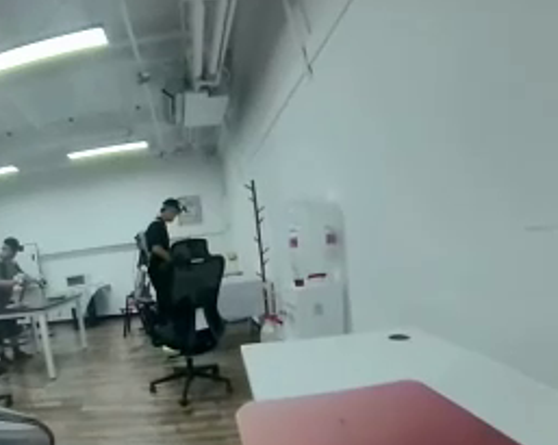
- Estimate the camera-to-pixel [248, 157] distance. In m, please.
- 3.83 m.
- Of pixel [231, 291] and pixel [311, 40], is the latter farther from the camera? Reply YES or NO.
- NO.
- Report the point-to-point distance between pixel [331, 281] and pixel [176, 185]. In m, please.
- 3.62 m.
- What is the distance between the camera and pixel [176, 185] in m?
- 4.91 m.
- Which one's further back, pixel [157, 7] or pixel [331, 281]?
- Pixel [157, 7].
